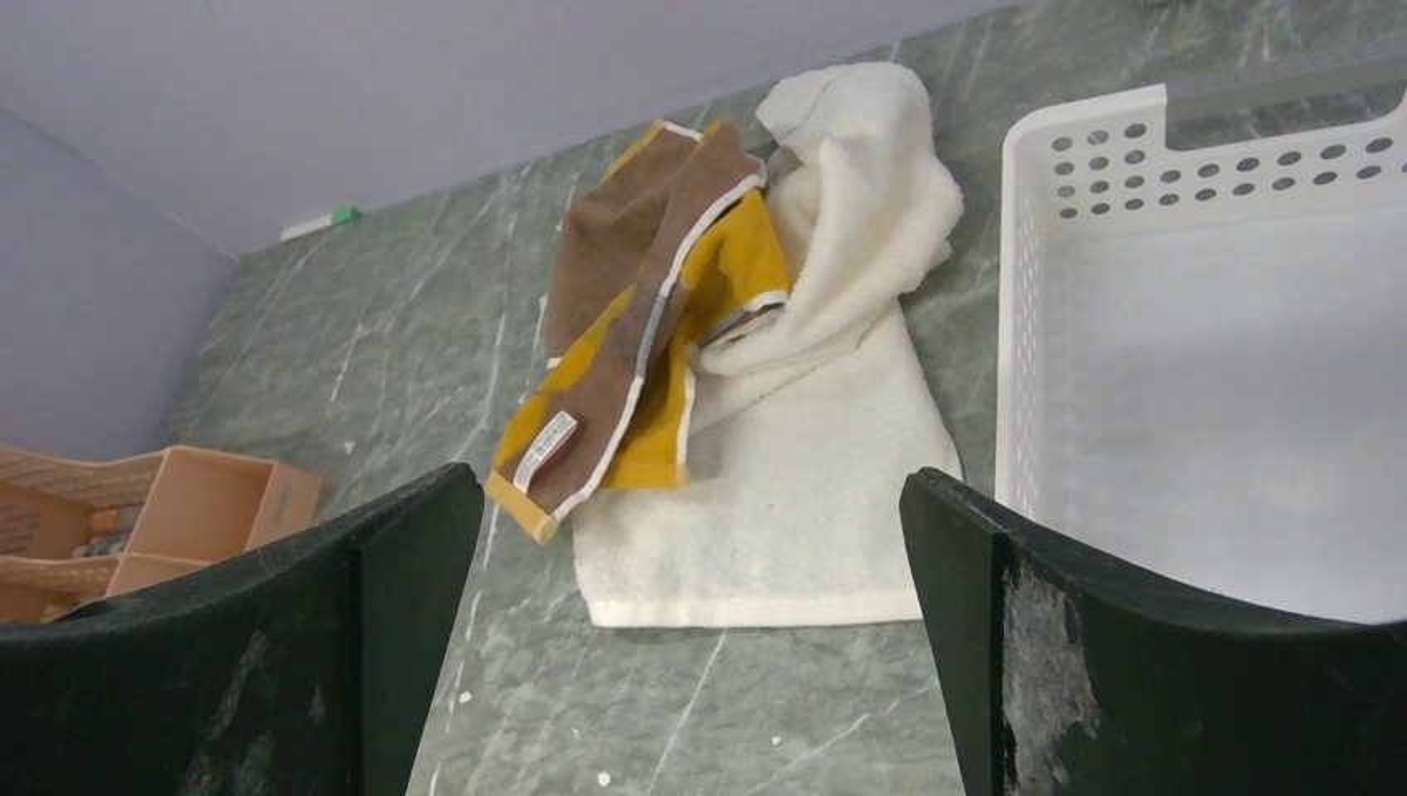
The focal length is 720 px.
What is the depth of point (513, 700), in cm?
41.4
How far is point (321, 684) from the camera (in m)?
0.09
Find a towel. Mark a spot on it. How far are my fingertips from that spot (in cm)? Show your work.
Where the fingertips would meet: pixel (688, 485), depth: about 14.9 cm
Towel: pixel (671, 266), depth: about 38.7 cm
Ahead = object depth - fingertip depth = 38.7 - 14.9 = 23.8 cm
Right of the fingertips: about -1.9 cm
Down from the fingertips: about -8.8 cm
Straight-line distance = sqrt(ahead^2 + right^2 + down^2) = sqrt(23.8^2 + (-1.9)^2 + (-8.8)^2) = 25.4 cm
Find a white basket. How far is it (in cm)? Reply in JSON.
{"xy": [1203, 355], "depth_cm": 32.7}
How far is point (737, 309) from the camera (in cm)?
39.1
